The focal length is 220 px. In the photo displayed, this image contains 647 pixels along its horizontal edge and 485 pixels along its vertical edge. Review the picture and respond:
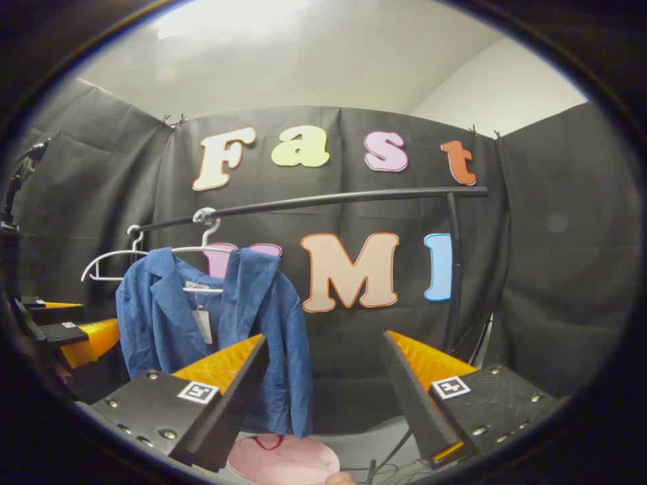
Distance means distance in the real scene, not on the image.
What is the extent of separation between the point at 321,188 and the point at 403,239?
0.370m

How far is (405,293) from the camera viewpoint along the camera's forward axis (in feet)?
2.430

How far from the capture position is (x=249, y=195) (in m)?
0.764

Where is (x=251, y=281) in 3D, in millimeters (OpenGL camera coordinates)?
(-145, -88, -414)

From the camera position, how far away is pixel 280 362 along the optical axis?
1.302 feet

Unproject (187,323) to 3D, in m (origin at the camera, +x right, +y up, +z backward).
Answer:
(-0.268, -0.179, -0.337)

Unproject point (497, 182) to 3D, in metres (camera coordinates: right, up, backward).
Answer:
(0.905, 0.360, -0.813)

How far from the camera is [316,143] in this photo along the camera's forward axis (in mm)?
820

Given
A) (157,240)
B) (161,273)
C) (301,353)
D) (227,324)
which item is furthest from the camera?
(157,240)

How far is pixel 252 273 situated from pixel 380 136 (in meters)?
0.844

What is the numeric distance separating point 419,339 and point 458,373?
805 mm

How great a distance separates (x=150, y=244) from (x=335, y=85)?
4.521 feet

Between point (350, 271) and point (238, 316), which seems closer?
point (238, 316)

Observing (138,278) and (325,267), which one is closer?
(138,278)

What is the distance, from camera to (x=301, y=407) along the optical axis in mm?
369

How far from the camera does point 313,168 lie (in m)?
0.799

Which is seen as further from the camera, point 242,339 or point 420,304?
point 420,304

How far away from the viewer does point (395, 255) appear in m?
0.755

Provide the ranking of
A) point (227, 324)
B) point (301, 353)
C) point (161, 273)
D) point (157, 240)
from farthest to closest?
point (157, 240), point (301, 353), point (227, 324), point (161, 273)

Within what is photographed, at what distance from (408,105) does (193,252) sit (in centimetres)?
167.4

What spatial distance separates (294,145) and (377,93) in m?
0.854

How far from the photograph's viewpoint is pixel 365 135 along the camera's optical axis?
2.745 ft

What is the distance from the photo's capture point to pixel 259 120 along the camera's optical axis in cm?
82.1
